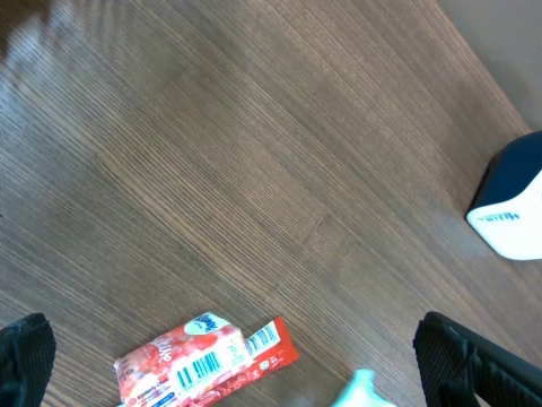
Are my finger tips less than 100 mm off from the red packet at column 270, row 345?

no

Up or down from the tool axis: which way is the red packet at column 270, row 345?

down

